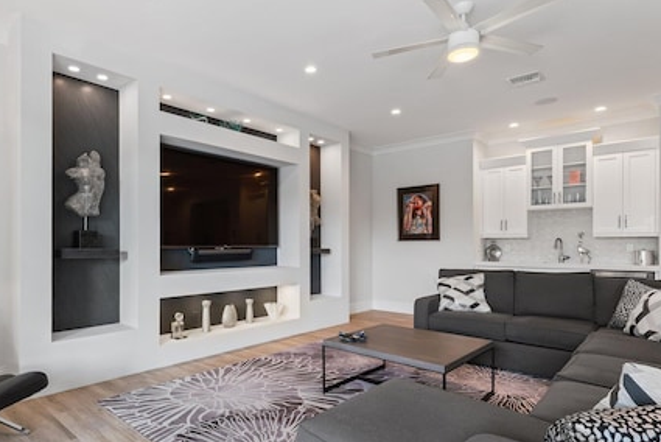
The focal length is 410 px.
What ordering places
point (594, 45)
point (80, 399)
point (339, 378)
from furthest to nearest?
1. point (594, 45)
2. point (339, 378)
3. point (80, 399)

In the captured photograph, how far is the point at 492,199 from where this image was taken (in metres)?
6.59

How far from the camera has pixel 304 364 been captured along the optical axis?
12.3 feet

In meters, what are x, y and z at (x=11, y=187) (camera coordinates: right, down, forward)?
(-2.49, -0.27, 2.88)

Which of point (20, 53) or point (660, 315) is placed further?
point (660, 315)

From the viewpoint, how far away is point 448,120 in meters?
5.99

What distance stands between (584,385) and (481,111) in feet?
13.3

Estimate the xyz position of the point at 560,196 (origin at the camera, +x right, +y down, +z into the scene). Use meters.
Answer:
(2.95, -0.28, 6.06)

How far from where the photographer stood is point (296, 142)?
5291mm

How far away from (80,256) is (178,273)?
1.06 meters

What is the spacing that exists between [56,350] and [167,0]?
2667 millimetres

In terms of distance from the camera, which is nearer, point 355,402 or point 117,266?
point 355,402

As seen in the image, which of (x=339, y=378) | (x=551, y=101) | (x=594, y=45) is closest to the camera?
(x=339, y=378)

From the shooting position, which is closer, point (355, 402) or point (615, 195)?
point (355, 402)

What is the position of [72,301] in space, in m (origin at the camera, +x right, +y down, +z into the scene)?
(-2.21, 0.68, 3.16)

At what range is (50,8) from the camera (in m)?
2.74

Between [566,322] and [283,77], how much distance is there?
11.2ft

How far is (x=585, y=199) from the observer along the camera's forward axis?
591cm

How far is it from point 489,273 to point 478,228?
2.03 metres

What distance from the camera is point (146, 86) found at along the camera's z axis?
3.55 metres

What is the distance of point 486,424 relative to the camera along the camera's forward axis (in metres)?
1.62

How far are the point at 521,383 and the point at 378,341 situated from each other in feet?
4.31

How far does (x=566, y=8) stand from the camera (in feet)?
10.9
